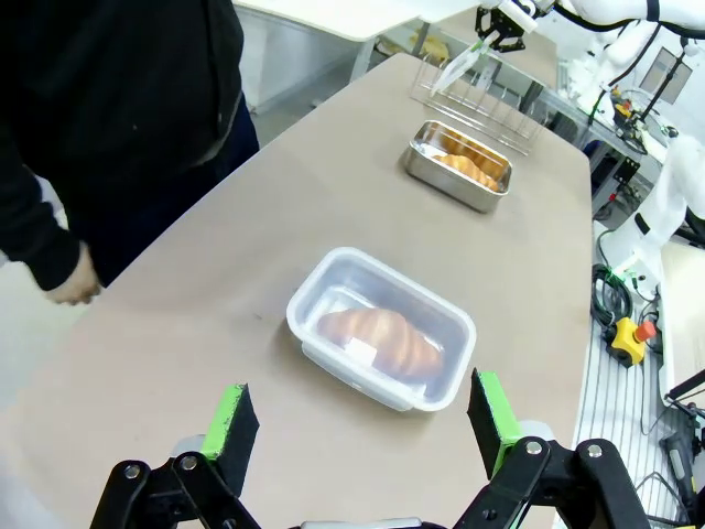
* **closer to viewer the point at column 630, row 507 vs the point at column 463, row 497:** The point at column 630, row 507
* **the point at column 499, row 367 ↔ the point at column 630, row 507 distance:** 44.2 cm
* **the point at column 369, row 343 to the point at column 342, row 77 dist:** 274.6 cm
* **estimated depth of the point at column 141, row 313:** 41.1 cm
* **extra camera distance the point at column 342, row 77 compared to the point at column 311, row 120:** 201.6 cm
